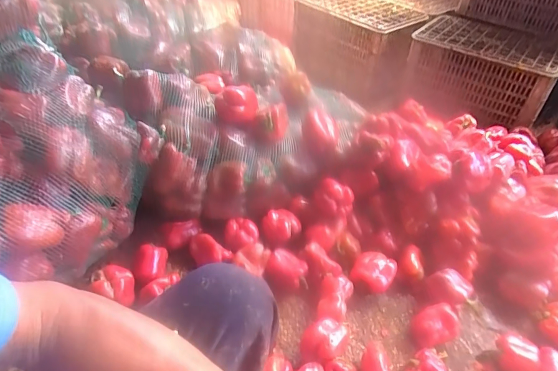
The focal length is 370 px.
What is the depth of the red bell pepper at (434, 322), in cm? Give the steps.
Opposite edges: (409, 325), (459, 325)
Actual size ≈ 10.5 cm
Apparent size = 459 - 409 = 50 px
Depth = focal length × actual size / apparent size = 370 × 10.5 / 50 = 77.7 cm
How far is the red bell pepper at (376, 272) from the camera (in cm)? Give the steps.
Opposite edges: (354, 262), (392, 282)
Actual size ≈ 10.2 cm
Apparent size = √((392 - 354)² + (282 - 262)²) = 43 px
Depth = focal length × actual size / apparent size = 370 × 10.2 / 43 = 87.8 cm
